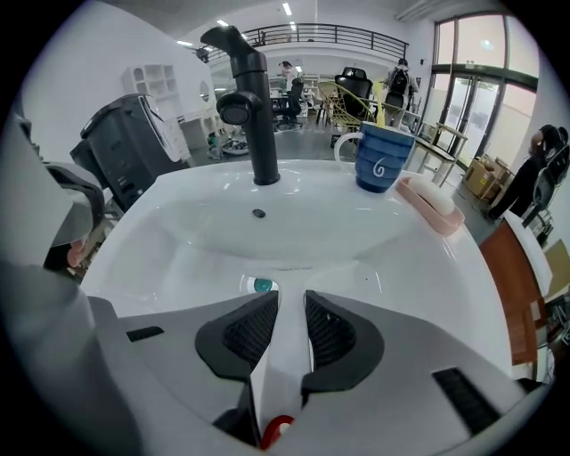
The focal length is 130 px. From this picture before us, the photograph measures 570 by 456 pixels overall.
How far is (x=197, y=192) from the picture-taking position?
0.703 feet

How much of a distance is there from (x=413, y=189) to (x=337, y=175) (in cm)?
12.8

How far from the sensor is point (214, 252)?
0.247 m

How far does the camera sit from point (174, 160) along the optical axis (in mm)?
1033

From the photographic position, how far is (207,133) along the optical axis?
88.44 inches

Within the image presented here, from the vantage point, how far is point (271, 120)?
0.477 feet

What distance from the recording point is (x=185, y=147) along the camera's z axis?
5.581ft

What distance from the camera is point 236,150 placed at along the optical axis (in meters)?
1.479

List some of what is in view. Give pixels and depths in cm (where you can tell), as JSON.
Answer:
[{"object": "squeegee", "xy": [280, 356]}, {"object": "pink soap dish", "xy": [431, 203]}, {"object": "drain", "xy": [263, 284]}, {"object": "white sink", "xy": [177, 231]}, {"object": "blue cup", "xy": [385, 158], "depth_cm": 13.6}, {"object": "black faucet", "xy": [254, 107], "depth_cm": 11.9}]

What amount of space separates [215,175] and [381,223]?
0.296 metres

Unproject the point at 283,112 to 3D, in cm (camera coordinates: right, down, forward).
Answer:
(-14.7, -245.6, 237.8)

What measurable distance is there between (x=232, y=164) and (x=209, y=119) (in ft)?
11.466

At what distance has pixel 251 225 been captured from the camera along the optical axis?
0.211 m

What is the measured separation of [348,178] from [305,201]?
0.088 meters

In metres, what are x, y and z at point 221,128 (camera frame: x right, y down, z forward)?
(-1.685, -2.400, 2.642)

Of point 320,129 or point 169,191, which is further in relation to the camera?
point 320,129

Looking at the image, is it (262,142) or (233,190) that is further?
(233,190)

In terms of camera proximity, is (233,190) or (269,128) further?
(233,190)
